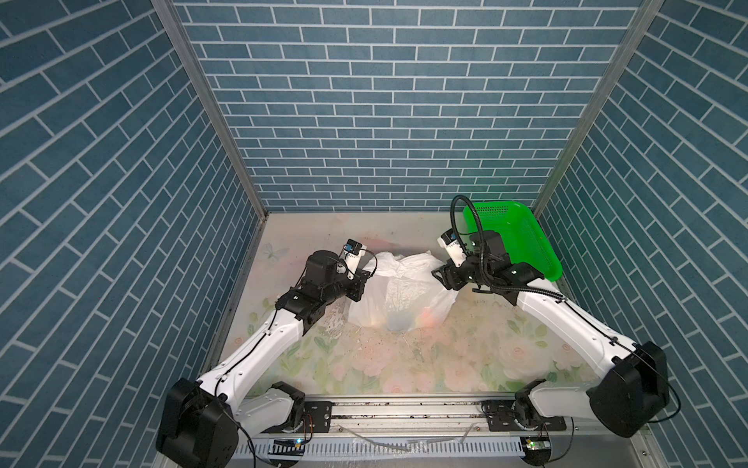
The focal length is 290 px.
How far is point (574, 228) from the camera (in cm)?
103.1
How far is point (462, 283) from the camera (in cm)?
73.4
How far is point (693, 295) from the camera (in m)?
0.63
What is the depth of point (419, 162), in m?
1.08
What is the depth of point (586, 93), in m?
0.90
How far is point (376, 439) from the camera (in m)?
0.72
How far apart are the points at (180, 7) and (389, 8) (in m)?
0.53
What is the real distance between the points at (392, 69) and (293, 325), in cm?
74.5
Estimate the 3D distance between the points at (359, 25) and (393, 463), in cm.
110.6
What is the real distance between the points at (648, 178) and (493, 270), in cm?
50.9
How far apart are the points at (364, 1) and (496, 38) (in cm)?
36.3
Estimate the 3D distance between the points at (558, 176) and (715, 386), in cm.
75.3
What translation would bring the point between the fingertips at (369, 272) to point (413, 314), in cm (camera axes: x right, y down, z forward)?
13.0, 13.4, 6.4
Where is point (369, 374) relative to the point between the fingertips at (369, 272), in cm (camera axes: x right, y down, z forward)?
0.0, 29.6, 1.7
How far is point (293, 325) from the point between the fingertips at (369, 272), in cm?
30.7
